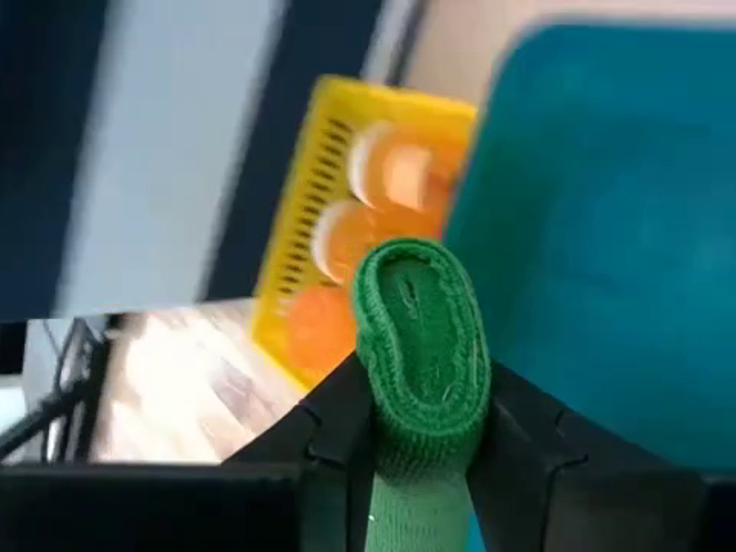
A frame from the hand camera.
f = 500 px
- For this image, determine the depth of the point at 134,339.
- 56.3 cm
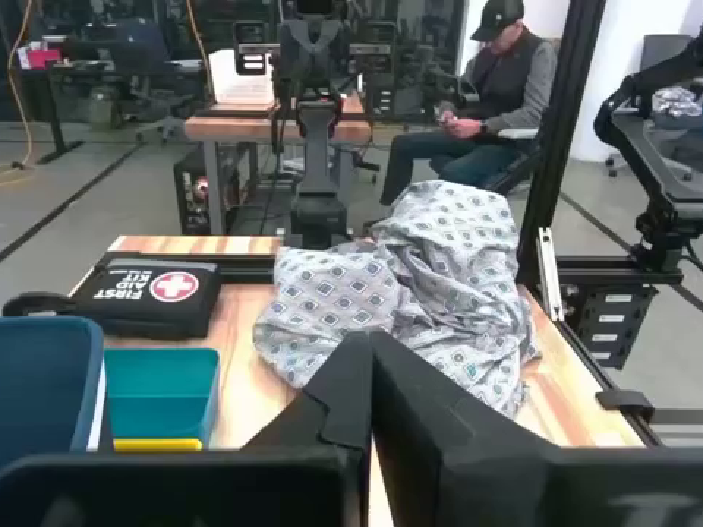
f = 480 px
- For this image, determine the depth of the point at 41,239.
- 264.8 cm
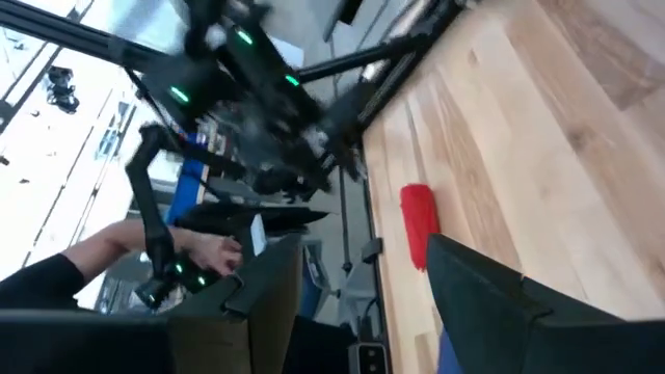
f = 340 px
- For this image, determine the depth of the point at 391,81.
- 60.7 cm
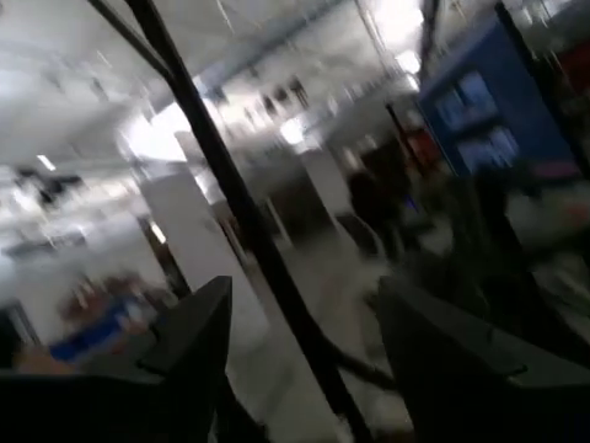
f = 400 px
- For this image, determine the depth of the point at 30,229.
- 443.7 cm
